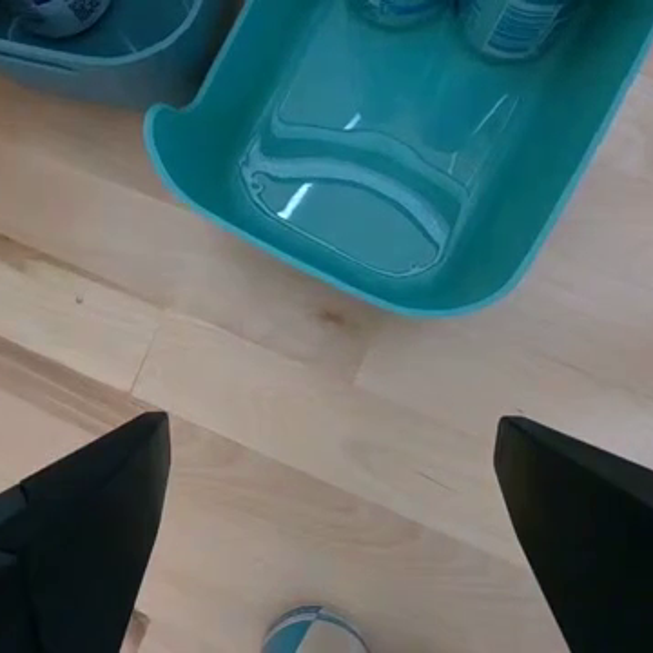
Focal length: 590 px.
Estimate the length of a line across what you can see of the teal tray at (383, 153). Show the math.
True span ≈ 14.9 cm
Edge pixels: (153, 158), (590, 158)
Span in the image = 590 - 153 = 437 px
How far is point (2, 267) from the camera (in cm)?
29.7
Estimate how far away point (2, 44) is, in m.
0.216
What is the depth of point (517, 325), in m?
0.273
